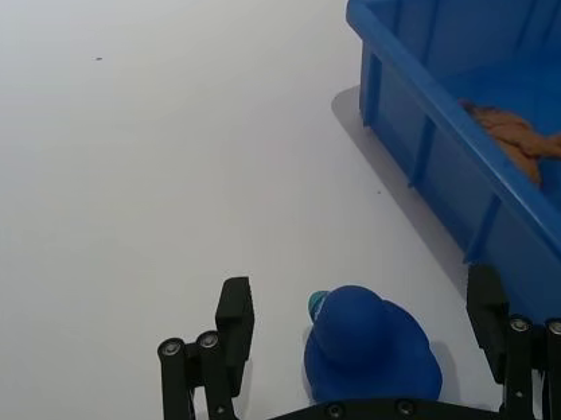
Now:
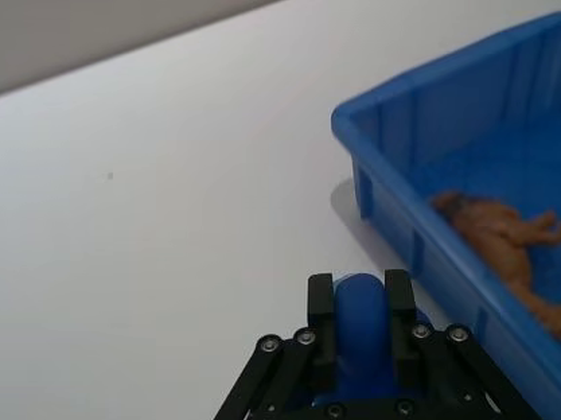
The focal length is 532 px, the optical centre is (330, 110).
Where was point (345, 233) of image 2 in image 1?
[344, 138]
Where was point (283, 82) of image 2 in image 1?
out of view
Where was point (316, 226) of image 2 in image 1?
[315, 128]
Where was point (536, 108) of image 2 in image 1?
[552, 41]
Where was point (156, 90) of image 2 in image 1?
out of view
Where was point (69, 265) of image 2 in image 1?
[49, 139]
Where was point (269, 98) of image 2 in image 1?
[275, 5]
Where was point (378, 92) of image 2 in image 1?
out of view
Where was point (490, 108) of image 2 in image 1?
[508, 30]
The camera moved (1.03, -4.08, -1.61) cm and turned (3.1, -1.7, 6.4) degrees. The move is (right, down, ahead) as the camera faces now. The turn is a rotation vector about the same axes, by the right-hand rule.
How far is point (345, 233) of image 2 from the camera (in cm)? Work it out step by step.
In image 1: (344, 138)
Lens distortion: small
Without the rotation = (344, 138) rotated by (-3.1, 1.7, -6.4) degrees = (365, 164)
Disparity in y = 164 - 233 = -69 px
Pixels from centre = 164 - 110 = 54 px
Depth = (focal length * move down - pixels from centre * move ahead) / disparity = (532 * (-4.08) - 54 * (-1.61)) / (-69) = (-2170.56 - (-86.94)) / (-69) = -2083.62 / (-69) = 30.2 cm
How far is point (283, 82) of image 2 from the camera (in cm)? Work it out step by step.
In image 1: out of view, so can't triangulate
Depth by eye ~ 40.4 cm
